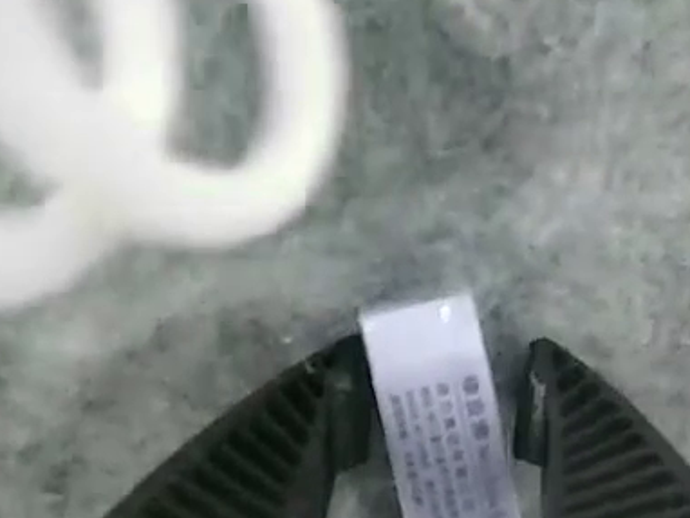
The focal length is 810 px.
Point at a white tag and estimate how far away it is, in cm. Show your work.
Position in the image: (448, 471)
Opposite edges: (400, 501), (511, 476)
Size in the image = sqrt((511 - 400)**2 + (501 - 476)**2) = 114 px
Actual size ~ 1.5 cm
Distance from the camera = focal length * actual size / size in the image = 810 * 1.5 / 114 = 10.7 cm
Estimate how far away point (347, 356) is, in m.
0.11
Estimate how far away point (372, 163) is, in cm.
11.9
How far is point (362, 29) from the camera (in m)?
0.12
